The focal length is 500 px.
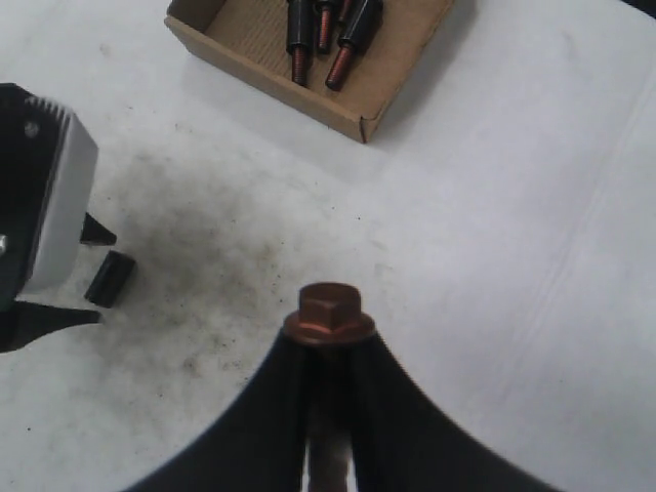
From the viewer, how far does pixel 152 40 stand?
14.68 inches

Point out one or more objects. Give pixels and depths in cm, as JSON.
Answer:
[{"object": "bolt", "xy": [328, 310], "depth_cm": 10.0}, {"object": "cardboard box", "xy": [265, 76], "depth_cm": 31.5}, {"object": "bench", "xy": [533, 256], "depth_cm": 31.0}]

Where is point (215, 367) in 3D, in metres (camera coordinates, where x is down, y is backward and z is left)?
(0.090, -0.315, 0.071)

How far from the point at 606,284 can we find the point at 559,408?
0.256 ft

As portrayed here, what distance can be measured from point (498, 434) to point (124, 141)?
307 mm

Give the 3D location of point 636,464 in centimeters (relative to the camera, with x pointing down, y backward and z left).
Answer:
(13.3, -27.8, -16.9)

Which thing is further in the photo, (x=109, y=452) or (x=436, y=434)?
(x=109, y=452)

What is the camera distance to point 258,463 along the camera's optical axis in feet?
0.214

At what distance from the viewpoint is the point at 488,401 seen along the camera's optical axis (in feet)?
0.964

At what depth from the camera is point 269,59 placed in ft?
1.173

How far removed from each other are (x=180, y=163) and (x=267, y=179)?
6.2cm

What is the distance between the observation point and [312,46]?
34.6 centimetres

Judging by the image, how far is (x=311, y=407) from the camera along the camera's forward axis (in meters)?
0.104

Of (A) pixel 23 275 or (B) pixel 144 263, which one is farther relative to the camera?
(B) pixel 144 263

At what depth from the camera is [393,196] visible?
0.328 meters

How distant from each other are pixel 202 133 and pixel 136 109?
5.3 cm

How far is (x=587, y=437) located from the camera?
0.932ft

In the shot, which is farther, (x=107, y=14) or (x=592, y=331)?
(x=107, y=14)
